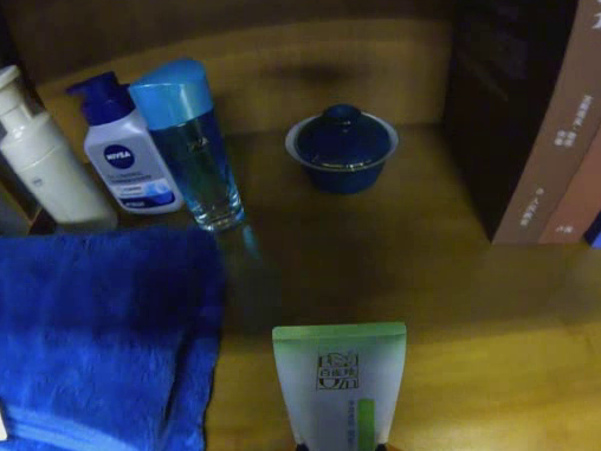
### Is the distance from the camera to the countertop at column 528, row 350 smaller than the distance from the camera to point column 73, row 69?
Yes

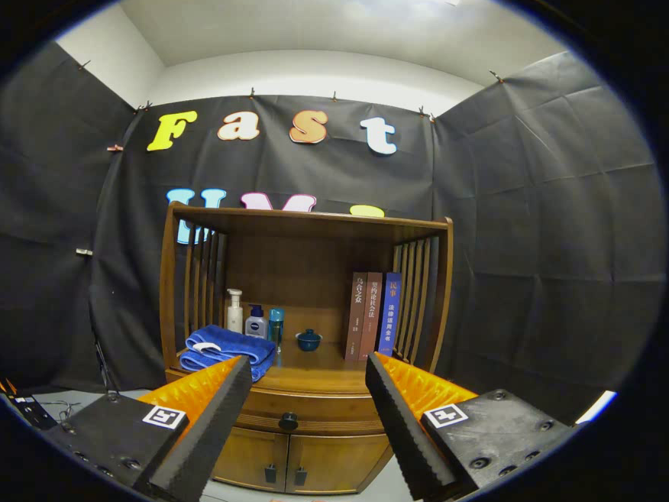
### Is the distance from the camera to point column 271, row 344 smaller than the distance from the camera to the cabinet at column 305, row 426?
No

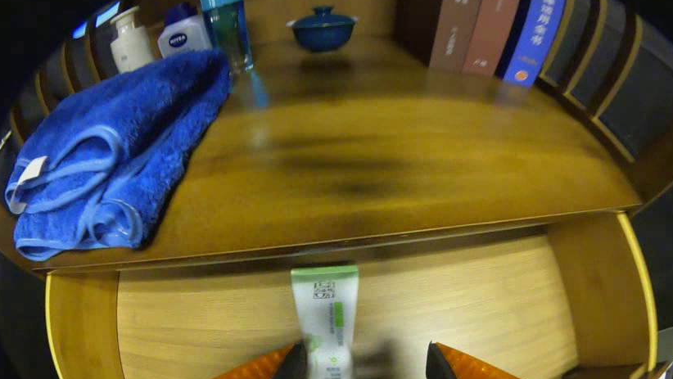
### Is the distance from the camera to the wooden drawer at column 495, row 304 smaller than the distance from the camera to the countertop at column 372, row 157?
No

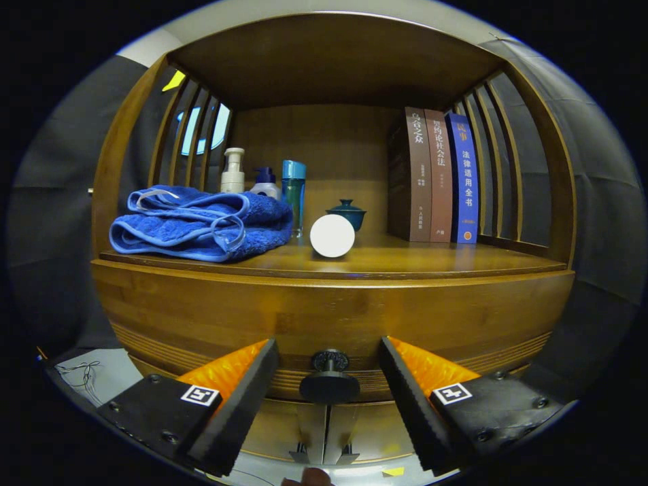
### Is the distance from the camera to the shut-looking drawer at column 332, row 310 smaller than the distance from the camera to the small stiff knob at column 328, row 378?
No

